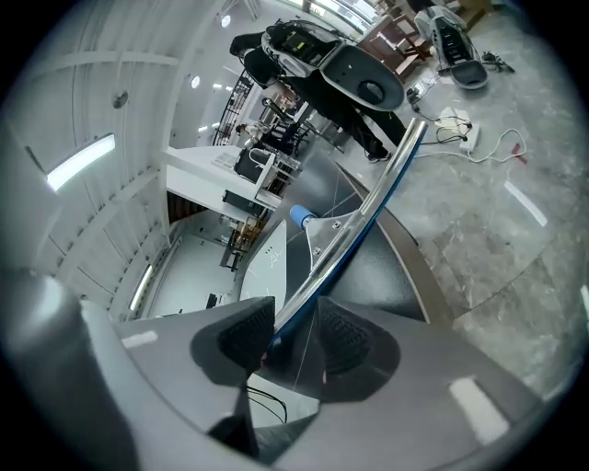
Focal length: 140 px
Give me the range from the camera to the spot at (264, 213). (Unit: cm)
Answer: ~301.4 centimetres
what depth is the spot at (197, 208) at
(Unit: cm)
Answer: ~403.1 centimetres
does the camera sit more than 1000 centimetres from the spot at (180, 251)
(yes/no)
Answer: No
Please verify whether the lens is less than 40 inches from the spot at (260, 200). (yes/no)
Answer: No
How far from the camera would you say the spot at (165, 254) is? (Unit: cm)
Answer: ~361.1 centimetres
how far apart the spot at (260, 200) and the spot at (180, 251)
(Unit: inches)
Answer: ~154.5 inches
